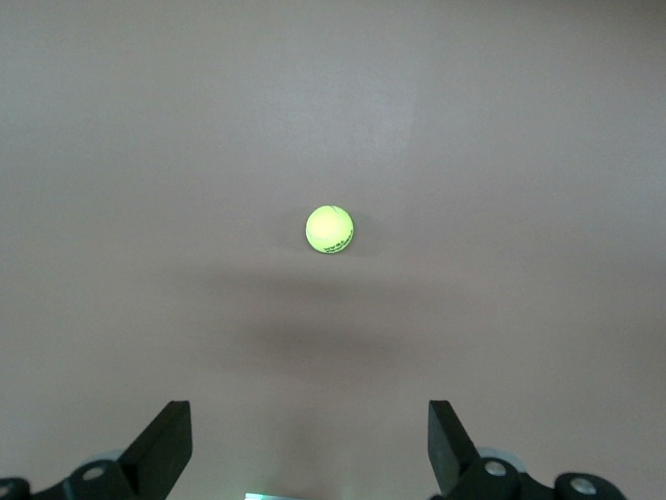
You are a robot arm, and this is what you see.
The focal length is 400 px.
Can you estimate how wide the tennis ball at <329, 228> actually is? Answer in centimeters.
6.4 centimeters.
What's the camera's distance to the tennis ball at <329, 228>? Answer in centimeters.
54.3 centimeters.
